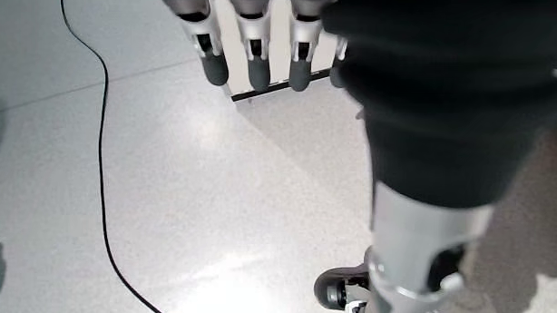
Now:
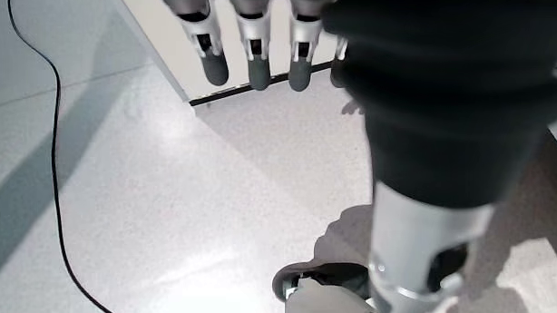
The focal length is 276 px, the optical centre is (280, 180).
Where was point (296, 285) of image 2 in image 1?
[342, 291]
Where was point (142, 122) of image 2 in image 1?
[185, 117]
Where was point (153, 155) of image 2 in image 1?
[195, 149]
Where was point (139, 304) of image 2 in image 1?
[177, 298]
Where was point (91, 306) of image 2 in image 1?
[131, 296]
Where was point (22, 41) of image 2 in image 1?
[73, 36]
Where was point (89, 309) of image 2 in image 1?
[129, 300]
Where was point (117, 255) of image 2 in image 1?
[158, 247]
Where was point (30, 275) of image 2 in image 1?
[74, 262]
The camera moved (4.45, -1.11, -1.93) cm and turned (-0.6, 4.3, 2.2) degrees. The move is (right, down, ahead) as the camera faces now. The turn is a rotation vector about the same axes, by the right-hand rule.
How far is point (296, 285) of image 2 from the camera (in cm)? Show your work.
Match in image 1: (342, 291)
Lens distortion: small
Without the rotation = (342, 291) rotated by (0.6, -4.3, -2.2) degrees = (324, 284)
Shift in x = 324 - 296 = 28 px
Pixels from centre = 324 - 280 = 44 px
Depth = (focal length · move right - pixels from centre · move ahead) / shift = (276 · 4.45 - 44 · (-1.93)) / 28 = (1228.2 - (-84.92)) / 28 = 1313.12 / 28 = 46.9 cm
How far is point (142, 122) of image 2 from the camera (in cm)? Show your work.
Match in image 1: (185, 117)
Lens distortion: small
Without the rotation = (185, 117) rotated by (0.6, -4.3, -2.2) degrees = (158, 116)
Shift in x = 158 - 142 = 16 px
Pixels from centre = 158 - 280 = -122 px
Depth = (focal length · move right - pixels from centre · move ahead) / shift = (276 · 4.45 - (-122) · (-1.93)) / 16 = (1228.2 - 235.46) / 16 = 992.74 / 16 = 62.0 cm
